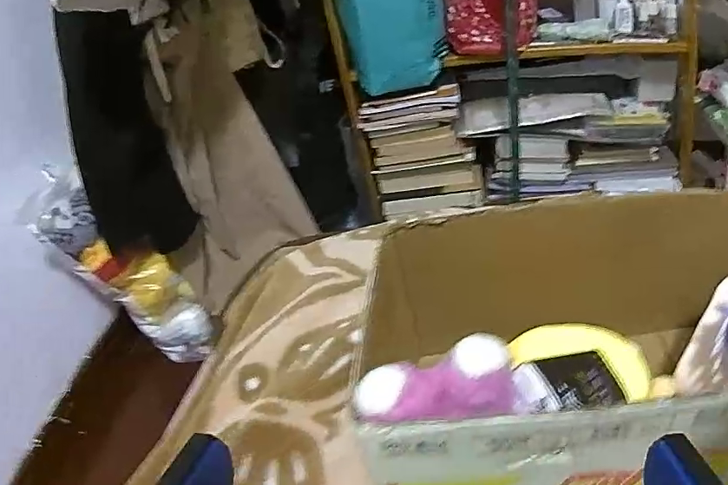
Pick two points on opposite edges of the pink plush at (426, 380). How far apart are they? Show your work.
Real size ≈ 5.8 cm
Endpoints: (356, 387), (510, 372)
Size in pixels = √((510 − 356)² + (387 − 372)²) = 155 px
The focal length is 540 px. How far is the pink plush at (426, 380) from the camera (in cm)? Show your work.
Depth = focal length × real size / size in pixels = 540 × 5.8 / 155 = 20.2 cm
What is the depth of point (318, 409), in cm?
36.1
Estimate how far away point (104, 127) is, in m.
0.734
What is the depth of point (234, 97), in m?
0.885
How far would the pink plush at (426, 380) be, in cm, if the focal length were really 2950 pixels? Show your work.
Depth = focal length × real size / size in pixels = 2950 × 5.8 / 155 = 110.4 cm
